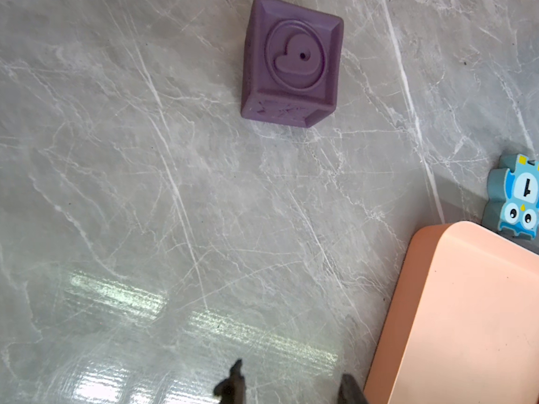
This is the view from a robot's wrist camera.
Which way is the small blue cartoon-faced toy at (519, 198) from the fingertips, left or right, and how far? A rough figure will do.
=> To be in line with the small blue cartoon-faced toy at (519, 198), the fingertips should slide 21 cm right.
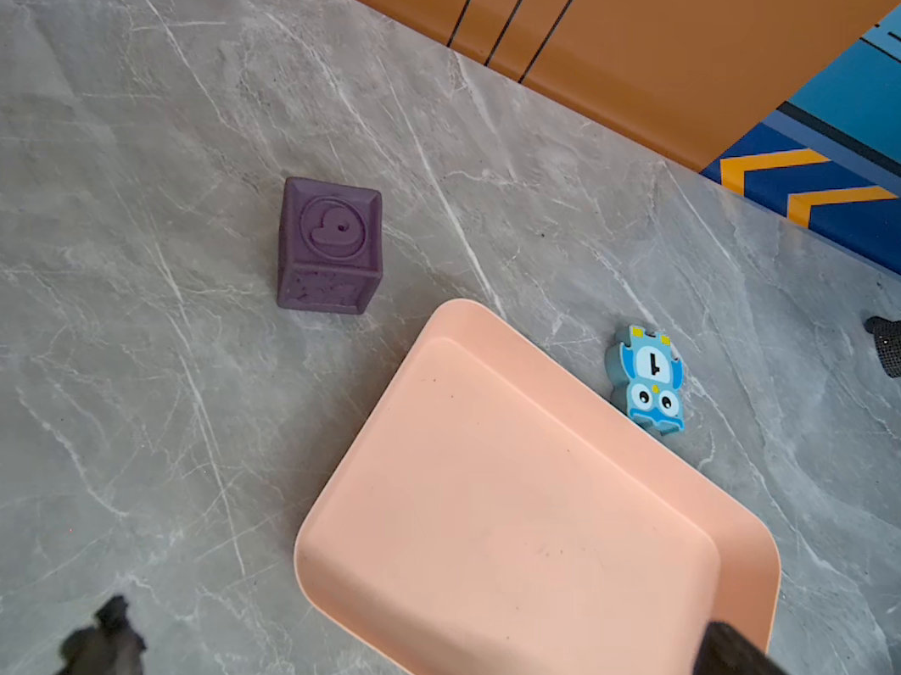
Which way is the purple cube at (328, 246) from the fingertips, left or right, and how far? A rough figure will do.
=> To be in line with the purple cube at (328, 246), the fingertips should slide 5 cm left.
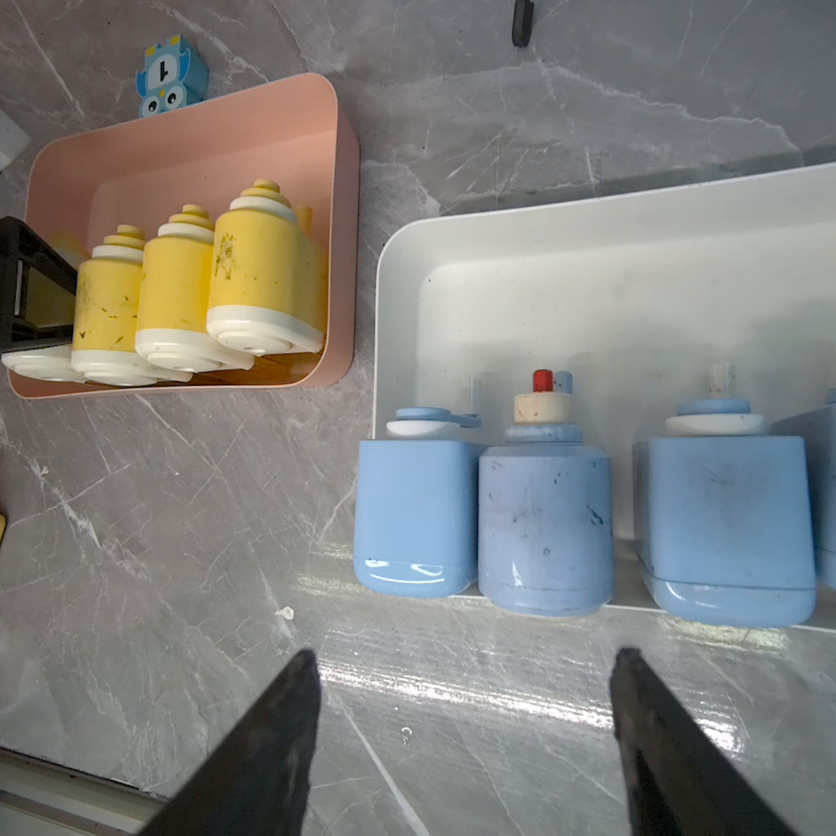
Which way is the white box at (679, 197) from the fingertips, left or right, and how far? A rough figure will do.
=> To be in line with the white box at (679, 197), the fingertips should slide 10 cm right.
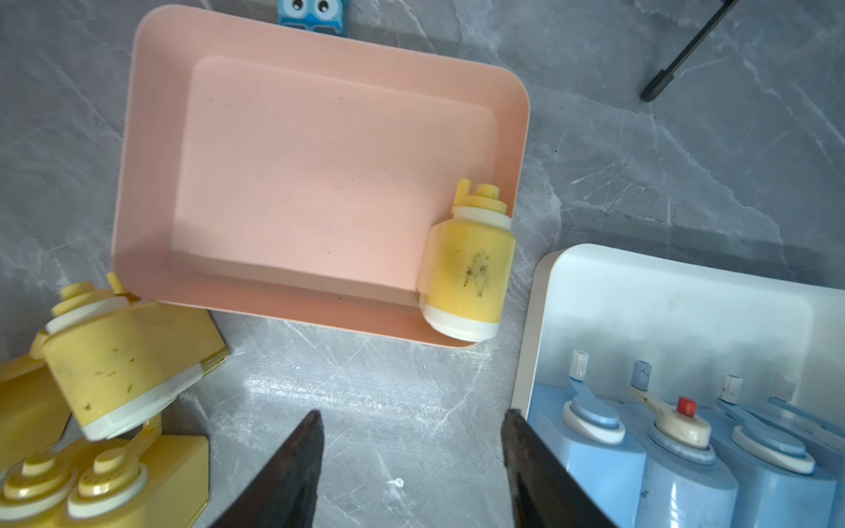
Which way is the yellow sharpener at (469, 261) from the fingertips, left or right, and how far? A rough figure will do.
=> To be in line with the yellow sharpener at (469, 261), the fingertips should slide 3 cm right.
